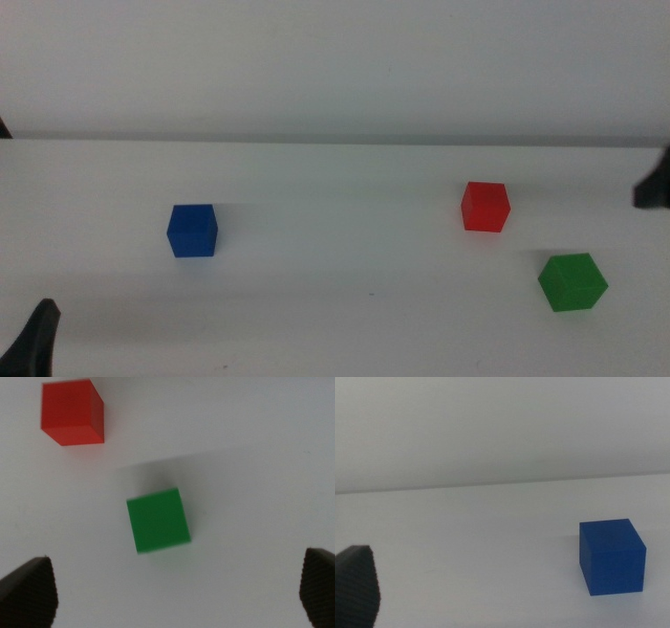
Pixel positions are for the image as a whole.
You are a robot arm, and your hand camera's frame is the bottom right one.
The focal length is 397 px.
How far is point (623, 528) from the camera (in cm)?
38.3
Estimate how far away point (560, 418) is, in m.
0.604
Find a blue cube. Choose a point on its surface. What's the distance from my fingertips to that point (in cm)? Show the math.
Where the fingertips would meet: pixel (533, 567), depth ≈ 11.9 cm
Blue cube: pixel (611, 556), depth ≈ 35.5 cm
Ahead = object depth - fingertip depth = 35.5 - 11.9 = 23.6 cm
Right of the fingertips ≈ 7.7 cm
Down from the fingertips ≈ 4.7 cm
Distance = √(ahead² + right² + down²) = √(23.6² + 7.7² + 4.7²) = 25.3 cm
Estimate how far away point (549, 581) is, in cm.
39.7
